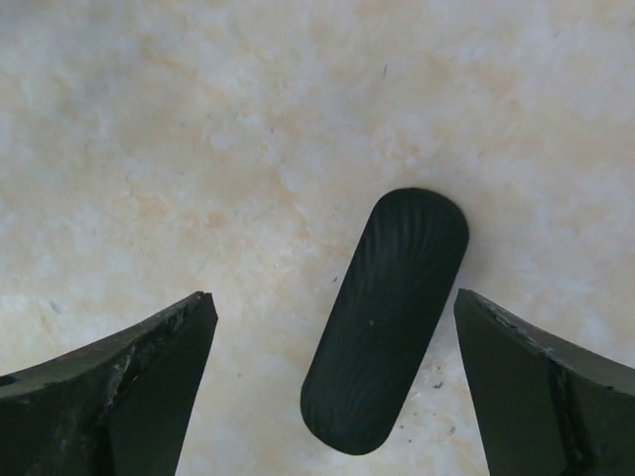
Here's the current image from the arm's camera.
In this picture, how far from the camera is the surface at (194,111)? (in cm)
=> Depth: 30.4cm.
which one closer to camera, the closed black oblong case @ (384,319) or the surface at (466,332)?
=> It's the surface at (466,332).
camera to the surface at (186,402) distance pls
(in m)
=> I'd say 0.126m.
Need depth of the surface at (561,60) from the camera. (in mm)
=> 262mm from the camera.
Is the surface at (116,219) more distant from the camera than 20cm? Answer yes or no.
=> Yes
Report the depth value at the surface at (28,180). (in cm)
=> Estimated at 32.4cm.
